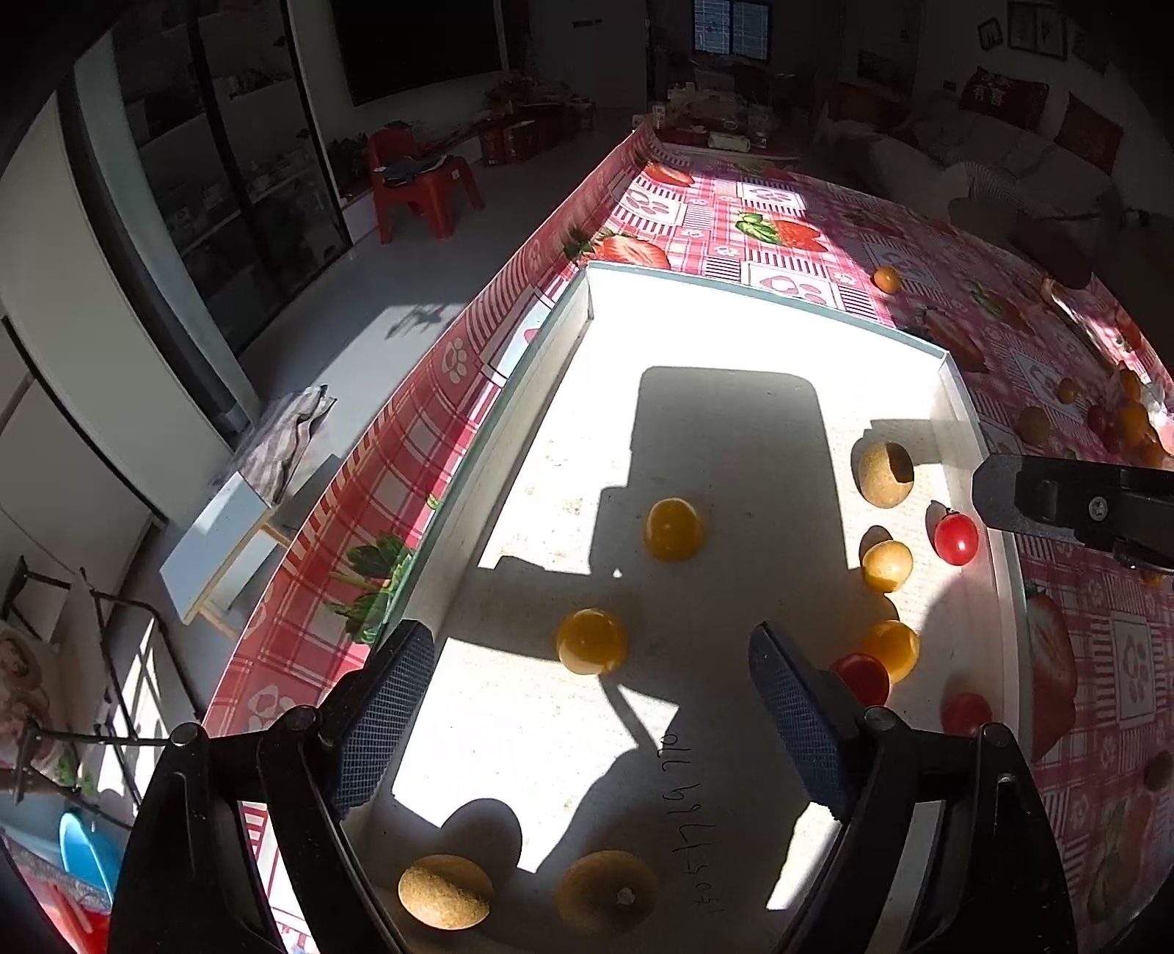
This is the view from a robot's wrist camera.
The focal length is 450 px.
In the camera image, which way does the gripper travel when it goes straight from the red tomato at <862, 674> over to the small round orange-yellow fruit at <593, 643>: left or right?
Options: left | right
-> left
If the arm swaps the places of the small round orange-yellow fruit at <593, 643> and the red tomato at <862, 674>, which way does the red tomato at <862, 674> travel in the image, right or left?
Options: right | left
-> left
